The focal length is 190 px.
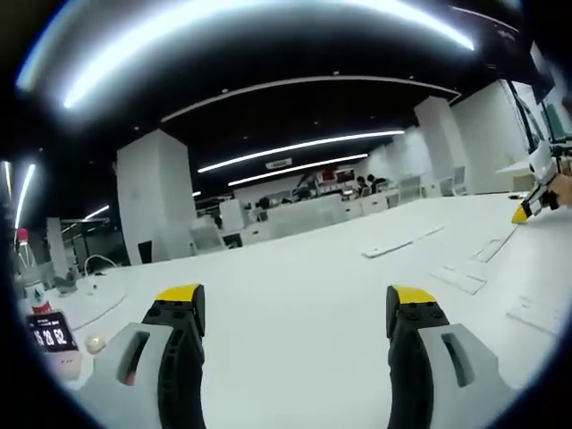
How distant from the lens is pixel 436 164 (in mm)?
3424

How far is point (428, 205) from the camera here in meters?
0.86

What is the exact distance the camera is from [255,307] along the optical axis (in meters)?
0.31

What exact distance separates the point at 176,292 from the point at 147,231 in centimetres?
314.5

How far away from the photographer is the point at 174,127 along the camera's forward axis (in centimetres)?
275.0

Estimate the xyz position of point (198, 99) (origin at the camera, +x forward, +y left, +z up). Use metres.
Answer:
(2.340, 1.489, 1.742)

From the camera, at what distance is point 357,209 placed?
2604mm

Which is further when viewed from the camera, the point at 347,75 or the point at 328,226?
the point at 347,75

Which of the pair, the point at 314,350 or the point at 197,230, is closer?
the point at 314,350

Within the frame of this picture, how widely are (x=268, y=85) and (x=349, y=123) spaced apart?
2.39 meters

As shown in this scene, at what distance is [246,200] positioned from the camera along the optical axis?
4.65m

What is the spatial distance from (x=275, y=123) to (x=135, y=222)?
328.2 centimetres

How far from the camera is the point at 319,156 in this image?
4.88 metres

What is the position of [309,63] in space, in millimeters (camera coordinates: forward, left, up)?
(2161, -239, 2144)

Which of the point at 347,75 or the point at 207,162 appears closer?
the point at 347,75

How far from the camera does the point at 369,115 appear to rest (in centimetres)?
382.3

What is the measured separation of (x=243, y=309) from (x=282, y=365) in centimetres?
18.1
